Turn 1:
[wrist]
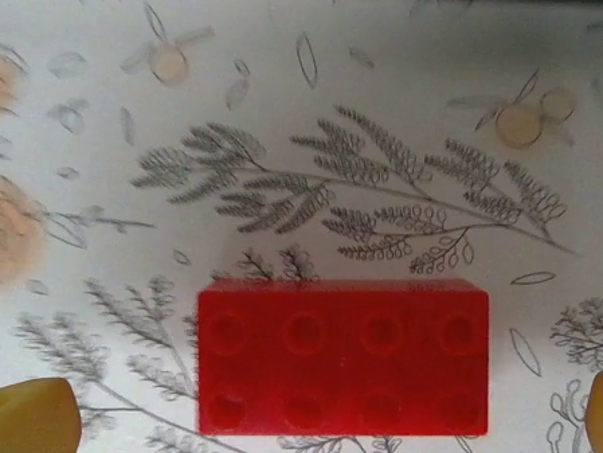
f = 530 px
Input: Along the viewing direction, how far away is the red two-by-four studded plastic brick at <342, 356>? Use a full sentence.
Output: From the lens, the red two-by-four studded plastic brick at <342, 356> is about 0.111 m away.
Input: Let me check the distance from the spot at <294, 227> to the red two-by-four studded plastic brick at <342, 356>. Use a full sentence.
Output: The distance of the spot at <294, 227> from the red two-by-four studded plastic brick at <342, 356> is about 0.036 m.
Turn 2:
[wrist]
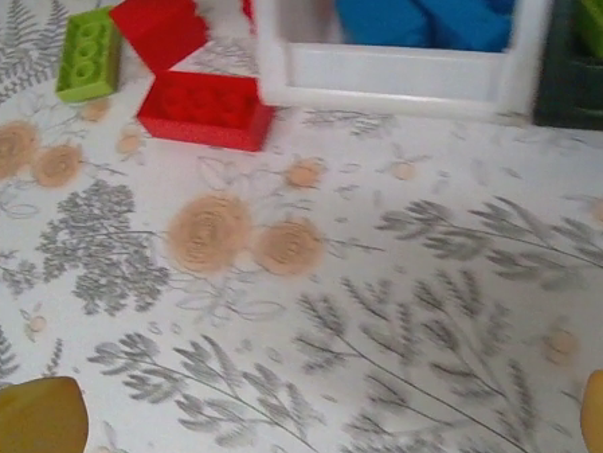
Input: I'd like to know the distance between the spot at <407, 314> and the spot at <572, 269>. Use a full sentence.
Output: The spot at <572, 269> lies at a distance from the spot at <407, 314> of about 0.069 m.
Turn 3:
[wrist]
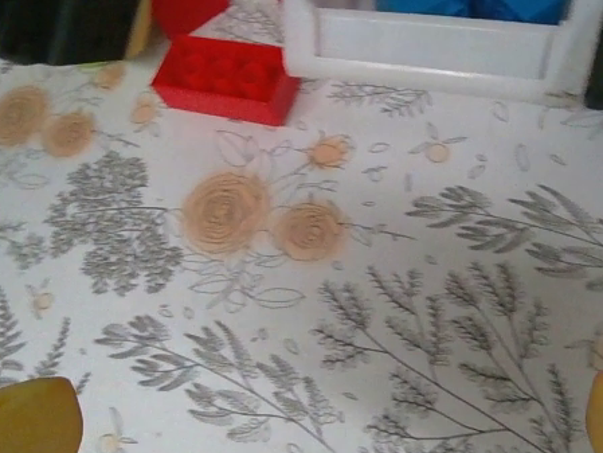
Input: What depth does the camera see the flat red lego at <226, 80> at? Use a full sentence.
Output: Relative to the camera, the flat red lego at <226, 80> sits at a depth of 0.241 m.
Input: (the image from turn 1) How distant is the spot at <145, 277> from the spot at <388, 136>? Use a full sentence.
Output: The distance from the spot at <388, 136> to the spot at <145, 277> is 0.071 m.
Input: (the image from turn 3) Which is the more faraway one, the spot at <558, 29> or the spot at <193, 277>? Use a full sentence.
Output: Depth comparison of the spot at <558, 29> and the spot at <193, 277>: the farther is the spot at <193, 277>.
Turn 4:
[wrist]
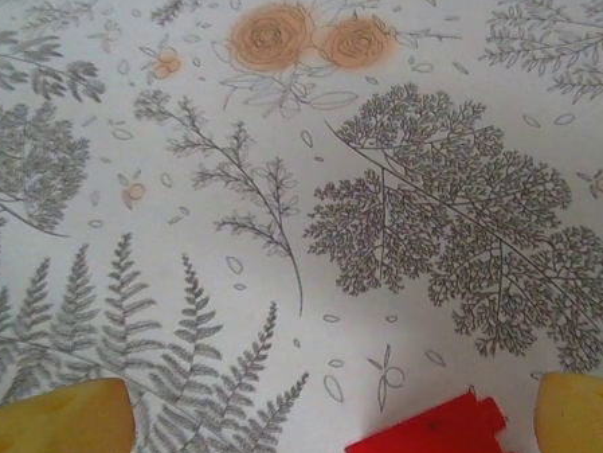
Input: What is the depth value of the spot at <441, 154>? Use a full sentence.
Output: Along the camera's viewing axis, the spot at <441, 154> is 0.201 m out.
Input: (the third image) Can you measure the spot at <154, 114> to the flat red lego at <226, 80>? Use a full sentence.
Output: The direct distance between the spot at <154, 114> and the flat red lego at <226, 80> works out to 0.052 m.
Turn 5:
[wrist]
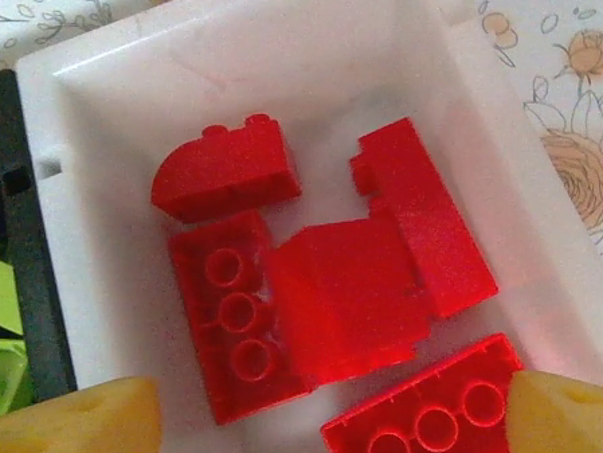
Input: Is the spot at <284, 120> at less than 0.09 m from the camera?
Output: No
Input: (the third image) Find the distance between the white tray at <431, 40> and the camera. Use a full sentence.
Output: The scene depth at the white tray at <431, 40> is 0.197 m.
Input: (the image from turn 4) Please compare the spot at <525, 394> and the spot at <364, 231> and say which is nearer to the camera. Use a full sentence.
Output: Between the spot at <364, 231> and the spot at <525, 394>, the nearer to the camera turns out to be the spot at <525, 394>.
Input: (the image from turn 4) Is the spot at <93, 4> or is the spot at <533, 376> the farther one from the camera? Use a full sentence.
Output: Ranking the spot at <93, 4> and the spot at <533, 376> by depth, the farther comes out as the spot at <93, 4>.
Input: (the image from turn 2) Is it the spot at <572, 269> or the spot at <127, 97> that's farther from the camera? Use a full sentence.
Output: Of the spot at <572, 269> and the spot at <127, 97>, the one sitting further away is the spot at <127, 97>.
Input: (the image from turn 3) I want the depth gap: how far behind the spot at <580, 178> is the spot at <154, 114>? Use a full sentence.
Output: The depth of the spot at <154, 114> exceeds that of the spot at <580, 178> by 0.068 m.
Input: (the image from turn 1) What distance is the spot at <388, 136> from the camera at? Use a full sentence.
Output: The range from the camera to the spot at <388, 136> is 0.130 m.
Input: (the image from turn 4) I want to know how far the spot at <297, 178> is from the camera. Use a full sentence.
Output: Looking through the camera, the spot at <297, 178> is about 0.212 m away.
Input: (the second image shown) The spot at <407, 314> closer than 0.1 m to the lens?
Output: No
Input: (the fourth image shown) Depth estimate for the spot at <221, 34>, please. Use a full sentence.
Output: Looking through the camera, the spot at <221, 34> is about 0.249 m away.
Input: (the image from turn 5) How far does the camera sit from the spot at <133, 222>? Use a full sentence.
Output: The distance between the lens and the spot at <133, 222> is 0.157 m.
